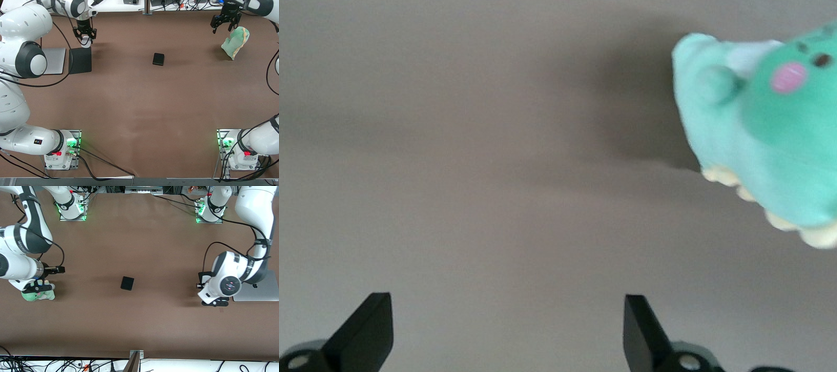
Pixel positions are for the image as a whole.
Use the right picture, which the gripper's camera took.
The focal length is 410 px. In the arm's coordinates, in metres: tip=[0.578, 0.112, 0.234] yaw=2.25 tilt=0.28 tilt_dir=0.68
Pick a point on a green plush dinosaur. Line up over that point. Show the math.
Green plush dinosaur: at (788, 141)
Where the gripper would land: (523, 125)
Offset right in the picture ≈ 0.148 m
Offset up in the picture ≈ 0.040 m (measured in the arm's xy plane; from this camera angle, the point appears below the landing spot)
Picture right, in the arm's axes = (cos(yaw), sin(yaw)) = (cos(2.25), sin(2.25)) = (-0.628, 0.778)
Picture up, in the arm's axes = (-sin(yaw), cos(yaw)) = (-0.778, -0.628)
Move = offset right × picture right + offset up × picture up = 0.148 × (-0.628, 0.778) + 0.040 × (-0.778, -0.628) = (-0.124, 0.090) m
Target = tip + move = (0.578, 0.112) + (-0.124, 0.090) = (0.454, 0.202) m
Length of the move = √((-0.124)² + 0.090²) = 0.153 m
Lined up to begin with (within 0.02 m)? 0.153 ≥ 0.02, so no
